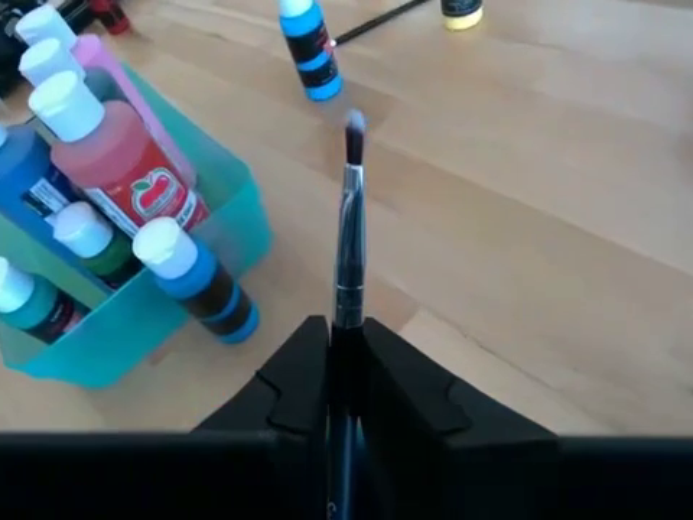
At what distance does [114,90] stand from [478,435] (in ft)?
0.937

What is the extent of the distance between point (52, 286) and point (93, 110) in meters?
0.119

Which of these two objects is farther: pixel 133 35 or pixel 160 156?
pixel 133 35

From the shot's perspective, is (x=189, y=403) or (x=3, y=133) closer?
(x=3, y=133)

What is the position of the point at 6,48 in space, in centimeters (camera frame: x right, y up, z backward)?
(-45.0, 28.1, -57.5)

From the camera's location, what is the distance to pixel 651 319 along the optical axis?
253 mm

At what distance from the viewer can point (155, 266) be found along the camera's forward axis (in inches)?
9.04

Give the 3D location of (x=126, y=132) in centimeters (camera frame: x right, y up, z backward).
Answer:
(-11.3, 6.5, -22.9)

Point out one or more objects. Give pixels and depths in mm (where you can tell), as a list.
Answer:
- dark-handled brush (348, 217)
- blue bottle (202, 286): 252 mm

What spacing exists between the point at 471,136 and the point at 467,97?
0.042 metres

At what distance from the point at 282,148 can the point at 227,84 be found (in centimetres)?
12.9

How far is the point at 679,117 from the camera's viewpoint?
0.314m

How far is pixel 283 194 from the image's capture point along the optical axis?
36.4cm

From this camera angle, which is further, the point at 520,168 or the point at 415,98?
the point at 415,98

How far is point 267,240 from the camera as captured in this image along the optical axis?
0.331 metres

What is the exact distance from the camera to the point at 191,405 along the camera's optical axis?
0.940 ft

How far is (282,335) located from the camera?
0.977ft

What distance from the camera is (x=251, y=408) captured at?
64 mm
